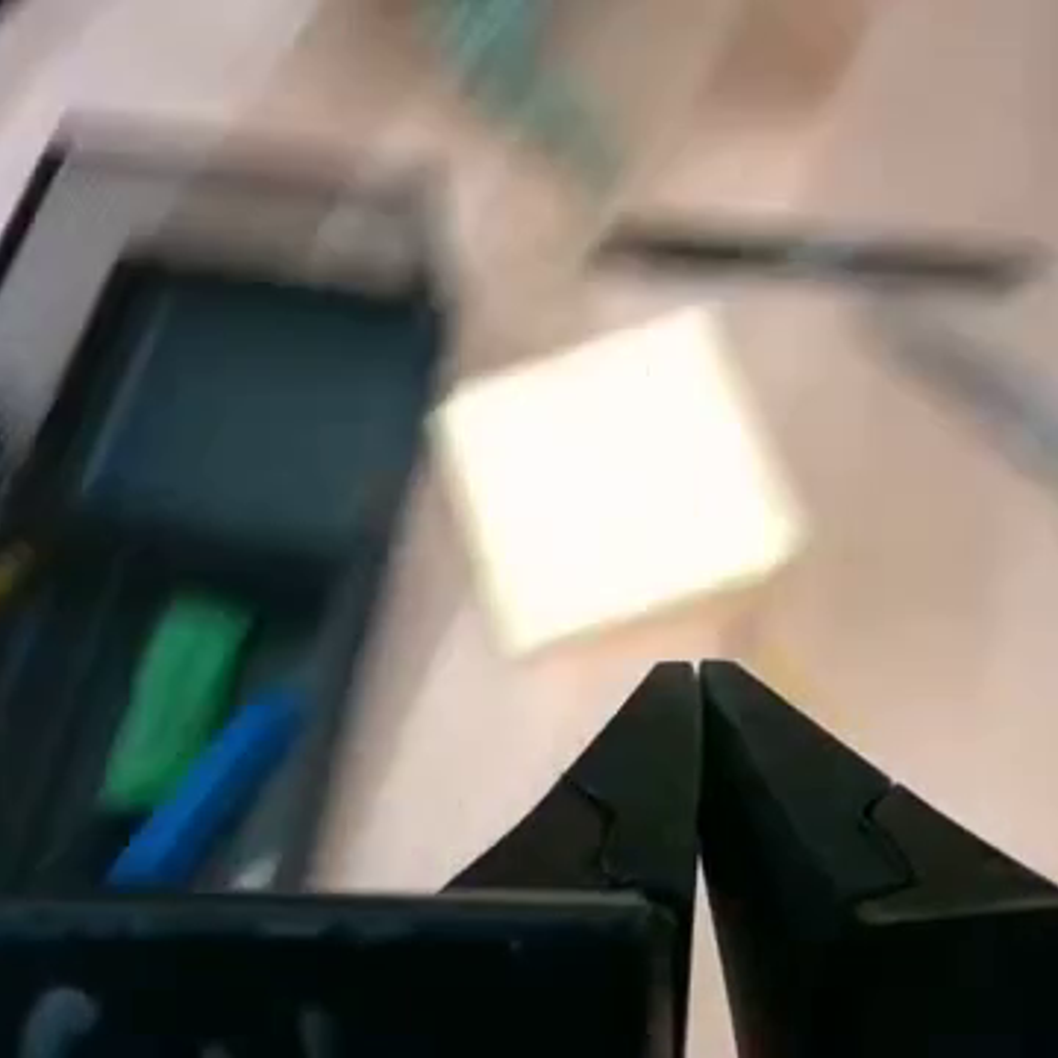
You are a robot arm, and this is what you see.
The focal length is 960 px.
I'm wondering whether the green eraser is less wide than 0.9 centimetres. Reply YES or NO.
Answer:
NO
how long the green eraser in real life
[cm] Round it.
Answer:
5 centimetres
How far away does the green eraser sit from the point where this was shot in cm? Round it.
Answer:
23 centimetres
